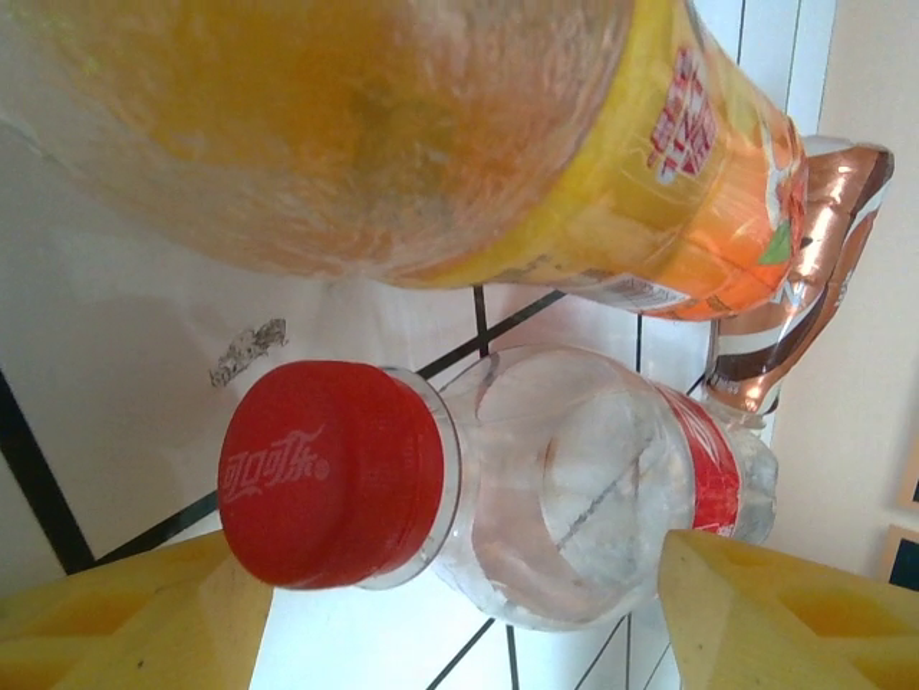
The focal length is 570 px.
**If a depth image from this camera shows near things brighter, would the red cap @ (330, 475) appear darker than the small bottle @ (534, 480)?
1. no
2. yes**
1

**Relative to the small bottle @ (534, 480), does the red cap @ (330, 475) belong to the background or the foreground of the shot?
1. the background
2. the foreground**
2

**Which direction should the red cap @ (330, 475) be nudged, right or left, to bring it sideways toward the small bottle @ (534, 480) in the picture?
1. left
2. right**
2

**Moving from the red cap @ (330, 475) to the small bottle @ (534, 480), does the horizontal pixel coordinate increase?
1. yes
2. no**
1

